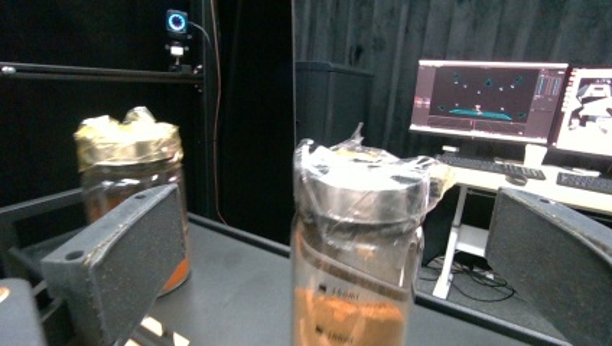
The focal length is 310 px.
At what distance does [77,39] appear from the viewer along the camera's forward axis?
1018 millimetres

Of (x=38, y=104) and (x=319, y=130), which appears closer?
(x=38, y=104)

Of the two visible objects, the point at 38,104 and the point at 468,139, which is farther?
the point at 468,139

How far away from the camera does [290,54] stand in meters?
1.281

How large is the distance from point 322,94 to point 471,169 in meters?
0.814

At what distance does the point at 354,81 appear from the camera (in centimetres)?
184.7

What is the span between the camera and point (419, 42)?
6.268ft

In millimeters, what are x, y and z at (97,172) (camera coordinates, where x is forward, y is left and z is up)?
(176, 118, 0)

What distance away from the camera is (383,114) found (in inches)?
82.18

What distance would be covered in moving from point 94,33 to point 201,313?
3.968 feet

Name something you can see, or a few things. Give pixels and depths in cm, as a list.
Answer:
- silver lid [361,199]: 11.1 cm

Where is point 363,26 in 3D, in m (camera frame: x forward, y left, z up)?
(2.052, -0.378, 0.960)

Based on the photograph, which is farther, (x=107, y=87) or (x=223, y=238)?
(x=107, y=87)

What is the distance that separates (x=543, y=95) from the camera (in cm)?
148.9

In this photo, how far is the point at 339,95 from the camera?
1.734 metres

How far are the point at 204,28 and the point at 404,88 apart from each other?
128.3 cm

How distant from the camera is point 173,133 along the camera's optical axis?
199 millimetres

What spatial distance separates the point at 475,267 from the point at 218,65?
198.5cm
